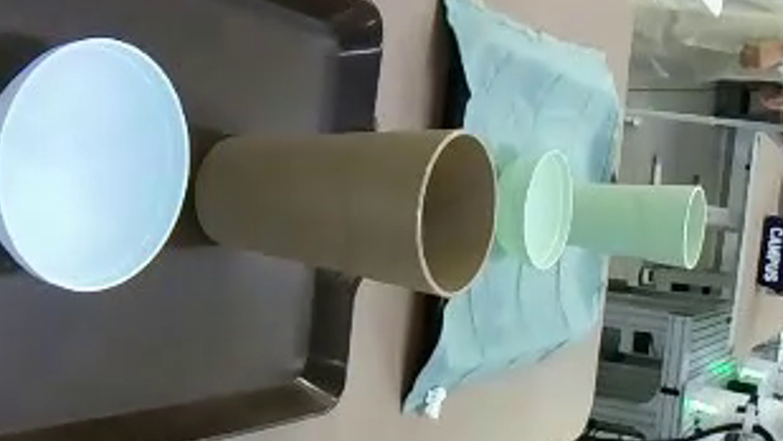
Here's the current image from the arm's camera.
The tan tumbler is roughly 7 centimetres across.
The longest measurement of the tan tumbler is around 17 centimetres.
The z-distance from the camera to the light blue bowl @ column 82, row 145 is 40 centimetres.
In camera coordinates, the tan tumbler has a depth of 44 centimetres.
